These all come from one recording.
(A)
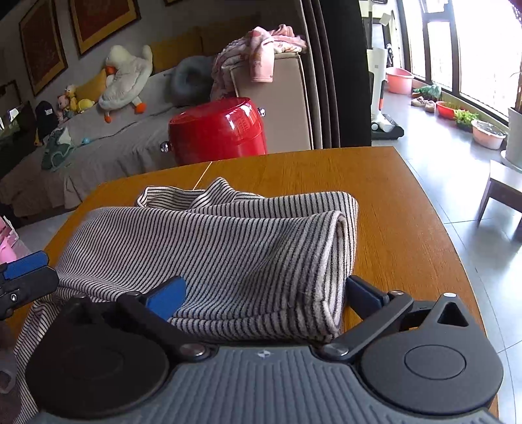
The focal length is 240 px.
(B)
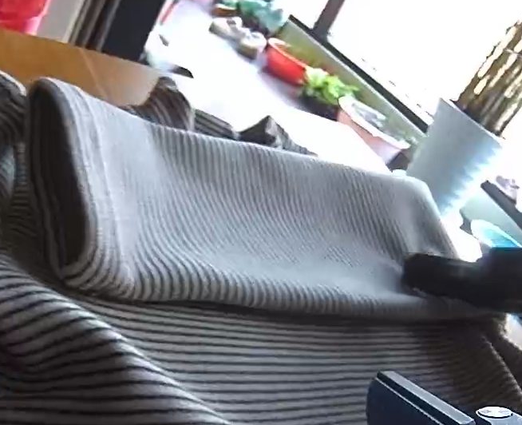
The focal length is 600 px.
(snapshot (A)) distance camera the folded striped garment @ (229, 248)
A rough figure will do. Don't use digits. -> Seventeen centimetres.
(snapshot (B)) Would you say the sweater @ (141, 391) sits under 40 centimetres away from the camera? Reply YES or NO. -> YES.
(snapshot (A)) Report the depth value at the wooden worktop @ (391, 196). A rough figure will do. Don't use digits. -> Twenty-two centimetres.
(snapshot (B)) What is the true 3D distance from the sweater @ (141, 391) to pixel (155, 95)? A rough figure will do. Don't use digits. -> Eighteen centimetres.
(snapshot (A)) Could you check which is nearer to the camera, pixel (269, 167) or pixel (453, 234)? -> Pixel (269, 167).
